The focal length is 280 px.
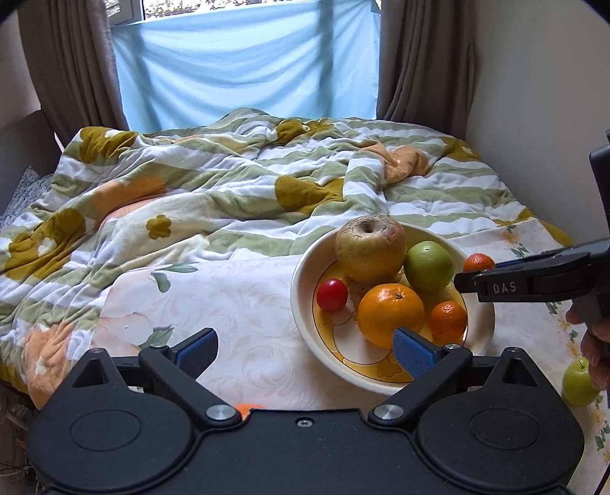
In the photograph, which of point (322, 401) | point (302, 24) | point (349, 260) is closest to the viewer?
point (322, 401)

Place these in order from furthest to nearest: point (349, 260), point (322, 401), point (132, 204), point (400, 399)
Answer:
point (132, 204)
point (349, 260)
point (322, 401)
point (400, 399)

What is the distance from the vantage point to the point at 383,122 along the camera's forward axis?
1070 mm

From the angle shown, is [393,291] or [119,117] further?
[119,117]

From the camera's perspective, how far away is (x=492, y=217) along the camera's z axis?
64.6 cm

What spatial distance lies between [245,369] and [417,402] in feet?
0.63

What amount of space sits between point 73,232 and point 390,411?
0.91 m

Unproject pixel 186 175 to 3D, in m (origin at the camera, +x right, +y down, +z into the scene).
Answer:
(-0.341, -0.261, 0.739)

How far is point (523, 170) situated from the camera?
78.0 centimetres

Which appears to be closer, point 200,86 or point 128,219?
point 128,219

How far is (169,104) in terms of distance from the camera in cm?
113.6

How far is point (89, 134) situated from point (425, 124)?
1.46m

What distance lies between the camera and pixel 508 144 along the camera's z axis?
831 millimetres

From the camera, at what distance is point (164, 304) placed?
27.7 cm

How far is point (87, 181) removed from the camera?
70.6cm

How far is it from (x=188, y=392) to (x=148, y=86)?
153.7 cm

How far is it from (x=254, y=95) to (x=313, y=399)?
136.6 cm

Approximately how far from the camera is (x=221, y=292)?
0.948ft

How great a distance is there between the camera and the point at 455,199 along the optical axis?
2.307 feet

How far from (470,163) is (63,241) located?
4.378 feet

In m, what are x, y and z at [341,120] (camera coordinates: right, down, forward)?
(0.151, -0.603, 1.062)

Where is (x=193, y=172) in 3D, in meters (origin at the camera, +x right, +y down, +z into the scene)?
(-0.324, -0.270, 0.747)

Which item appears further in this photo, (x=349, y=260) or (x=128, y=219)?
(x=128, y=219)
